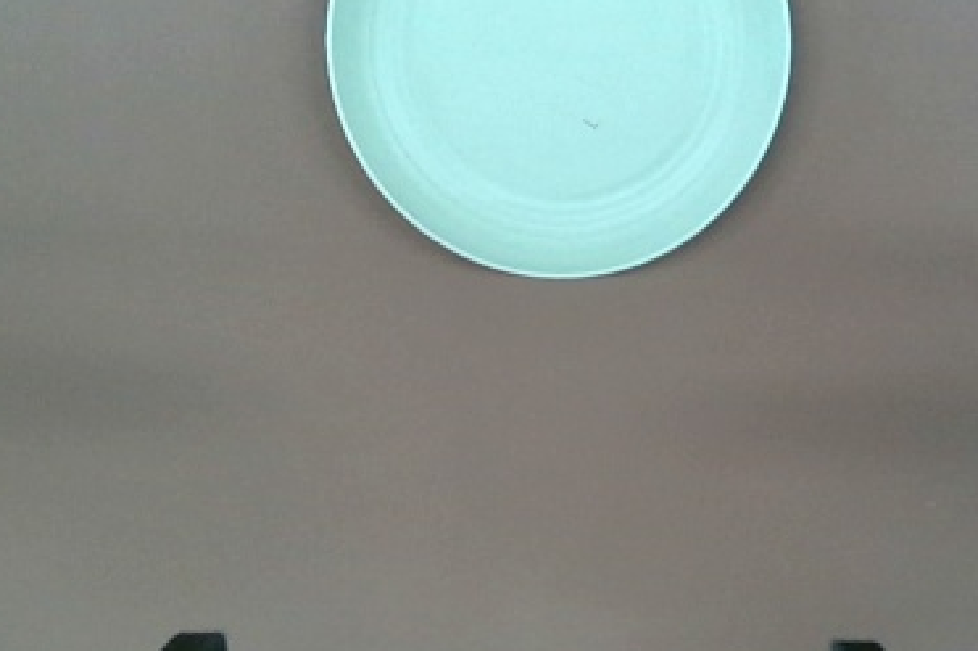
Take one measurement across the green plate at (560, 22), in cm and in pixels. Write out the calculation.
Actual size ≈ 22.6 cm
Opposite edges: (328, 42), (789, 42)
Apparent size = 789 - 328 = 461 px
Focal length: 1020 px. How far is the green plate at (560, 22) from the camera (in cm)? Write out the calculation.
Depth = focal length * actual size / apparent size = 1020 * 22.6 / 461 = 50.0 cm
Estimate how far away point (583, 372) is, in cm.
56.4
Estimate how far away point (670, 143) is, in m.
0.524
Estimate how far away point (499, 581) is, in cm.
59.8
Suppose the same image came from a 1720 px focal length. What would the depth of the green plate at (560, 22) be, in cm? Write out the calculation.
Depth = focal length * actual size / apparent size = 1720 * 22.6 / 461 = 84.3 cm
